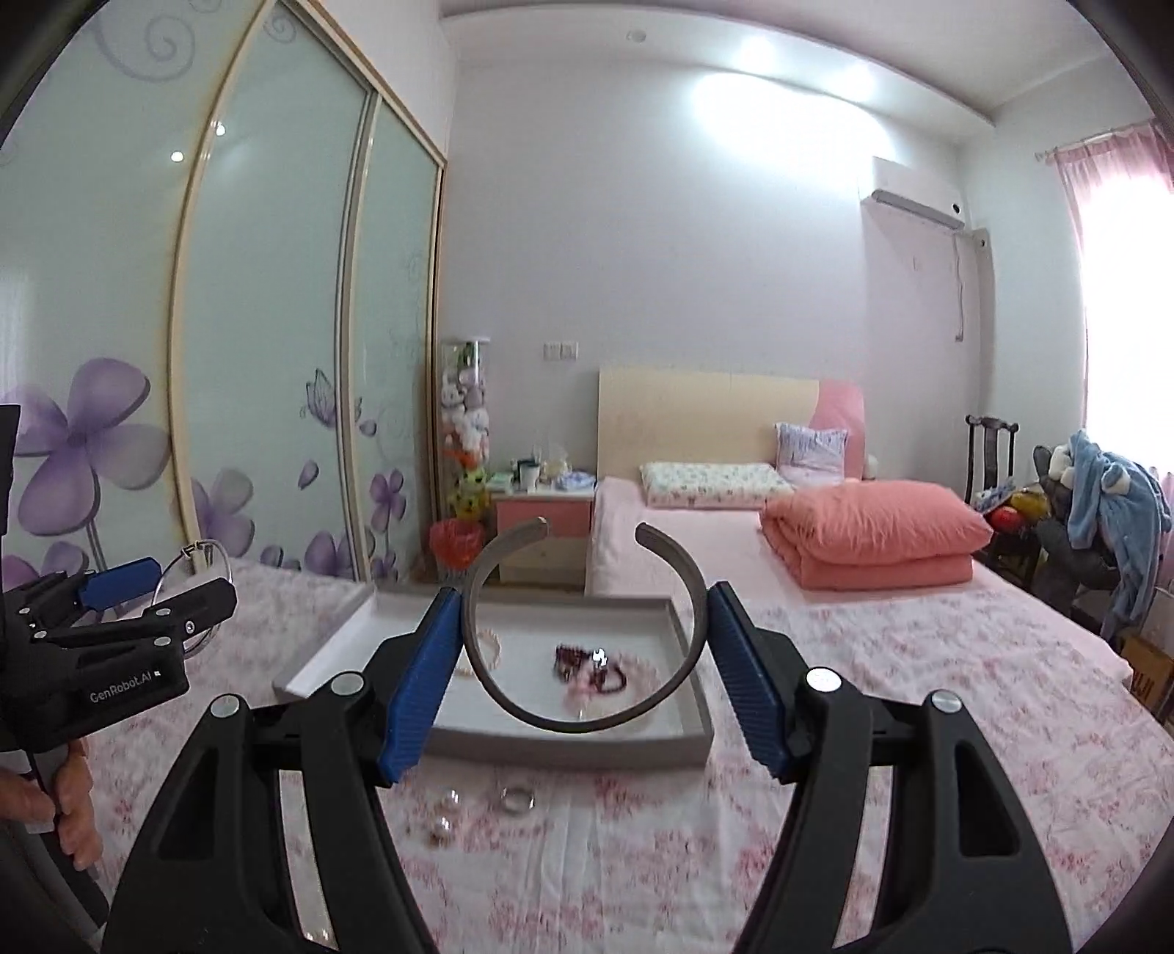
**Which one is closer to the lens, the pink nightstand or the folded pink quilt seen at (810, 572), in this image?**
folded pink quilt

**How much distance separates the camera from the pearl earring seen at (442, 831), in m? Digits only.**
0.193

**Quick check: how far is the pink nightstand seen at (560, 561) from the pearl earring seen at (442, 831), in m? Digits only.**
1.863

